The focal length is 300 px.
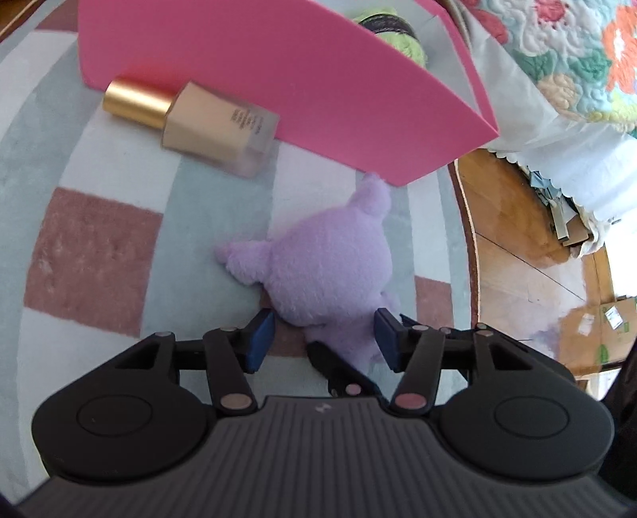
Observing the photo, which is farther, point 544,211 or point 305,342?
point 544,211

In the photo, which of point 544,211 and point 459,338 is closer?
point 459,338

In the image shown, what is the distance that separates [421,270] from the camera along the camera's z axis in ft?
0.81

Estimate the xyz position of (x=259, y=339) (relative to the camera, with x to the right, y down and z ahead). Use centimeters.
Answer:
(-2.4, 3.6, 10.9)

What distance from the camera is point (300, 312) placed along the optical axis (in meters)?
0.15

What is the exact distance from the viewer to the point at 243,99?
0.16 meters

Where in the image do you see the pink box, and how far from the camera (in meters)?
(319,100), 0.165 meters

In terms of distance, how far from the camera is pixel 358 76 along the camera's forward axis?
0.14 meters

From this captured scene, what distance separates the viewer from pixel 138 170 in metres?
0.14

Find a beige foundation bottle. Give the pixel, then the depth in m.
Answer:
[215, 128], 0.147 m

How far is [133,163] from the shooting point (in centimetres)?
14.4

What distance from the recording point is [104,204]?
12.9 cm

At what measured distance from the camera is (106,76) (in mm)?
128

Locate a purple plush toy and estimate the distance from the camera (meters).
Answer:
[327,271], 0.152 meters

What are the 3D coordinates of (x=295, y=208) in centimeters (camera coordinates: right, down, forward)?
(-1.7, -2.5, 19.6)

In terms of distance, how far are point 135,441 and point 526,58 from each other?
443 mm

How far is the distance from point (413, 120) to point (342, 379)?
0.16 meters

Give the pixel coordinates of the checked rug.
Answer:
(92, 259)

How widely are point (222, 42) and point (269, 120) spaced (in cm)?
5.6

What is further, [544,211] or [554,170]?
[544,211]

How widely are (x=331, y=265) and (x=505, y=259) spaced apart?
0.35 meters

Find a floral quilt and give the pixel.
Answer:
(577, 60)
